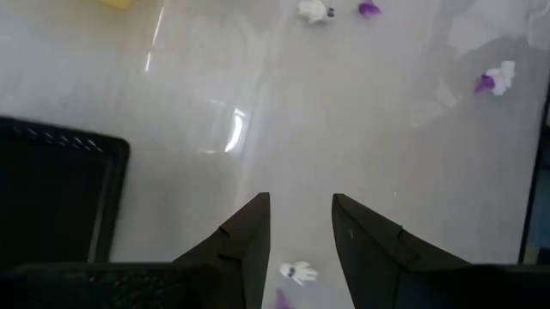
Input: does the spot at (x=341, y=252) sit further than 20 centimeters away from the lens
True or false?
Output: False.
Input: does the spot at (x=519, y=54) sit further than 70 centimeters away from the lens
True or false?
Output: False.
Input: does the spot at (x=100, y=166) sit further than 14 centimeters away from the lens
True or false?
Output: True.
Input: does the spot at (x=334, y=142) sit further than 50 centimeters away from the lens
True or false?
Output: False.
